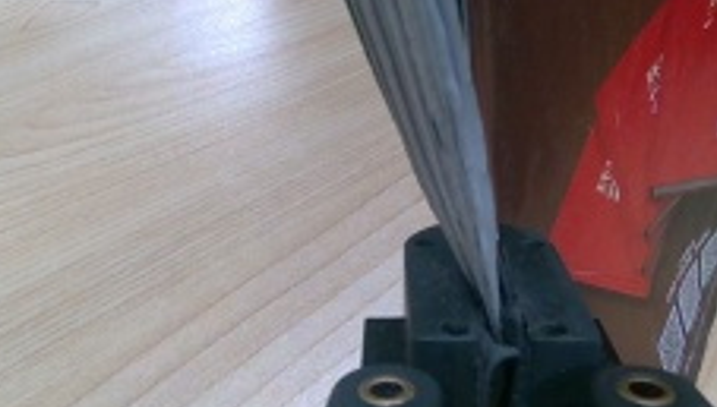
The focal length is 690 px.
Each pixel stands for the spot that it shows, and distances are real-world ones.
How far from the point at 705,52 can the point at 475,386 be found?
0.119m

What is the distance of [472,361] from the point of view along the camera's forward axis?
0.254 ft

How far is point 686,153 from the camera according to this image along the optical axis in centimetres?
17.1

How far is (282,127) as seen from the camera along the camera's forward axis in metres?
0.259

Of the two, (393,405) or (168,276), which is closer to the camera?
(393,405)

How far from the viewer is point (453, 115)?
7.7 centimetres

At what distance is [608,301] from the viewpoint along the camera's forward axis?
174mm

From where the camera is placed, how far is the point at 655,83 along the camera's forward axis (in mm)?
152

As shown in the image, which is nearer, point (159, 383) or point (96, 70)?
point (159, 383)

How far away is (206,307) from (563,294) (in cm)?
14.4

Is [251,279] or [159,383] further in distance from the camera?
[251,279]

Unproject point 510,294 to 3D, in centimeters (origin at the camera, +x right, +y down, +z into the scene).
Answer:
(1.9, 1.2, 8.6)

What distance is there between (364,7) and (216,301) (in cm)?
14.9

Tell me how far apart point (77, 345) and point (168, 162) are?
7.3 cm

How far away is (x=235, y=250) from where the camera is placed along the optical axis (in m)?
0.222

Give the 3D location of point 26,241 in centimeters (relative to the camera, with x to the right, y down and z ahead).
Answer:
(-10.3, 1.2, 21.9)

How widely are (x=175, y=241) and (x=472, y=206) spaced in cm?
15.9

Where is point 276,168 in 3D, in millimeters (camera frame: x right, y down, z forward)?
(-29, -12, 246)

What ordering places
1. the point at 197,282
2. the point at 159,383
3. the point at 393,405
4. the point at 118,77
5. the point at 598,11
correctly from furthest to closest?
the point at 118,77 > the point at 197,282 > the point at 159,383 > the point at 598,11 > the point at 393,405

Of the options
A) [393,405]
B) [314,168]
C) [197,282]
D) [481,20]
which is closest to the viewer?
[393,405]

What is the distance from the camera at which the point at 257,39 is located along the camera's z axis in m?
0.291

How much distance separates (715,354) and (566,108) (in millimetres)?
128

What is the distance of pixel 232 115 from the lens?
0.261 meters
